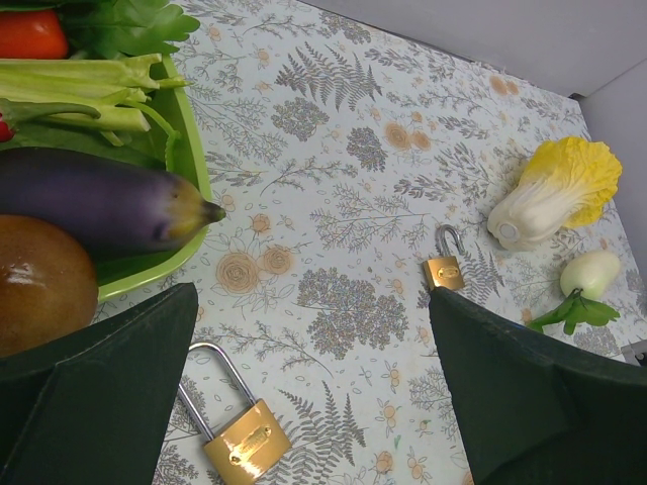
1. When the wrist drifts right in the image from above the brass padlock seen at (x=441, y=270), is it going away from or toward the purple eggplant?
away from
2. Which border of the frame, right or left, lies furthest from the brass padlock?
left
3. For the purple eggplant to stay on its side of the gripper but get farther away, must it move left or right in the camera's view?
left
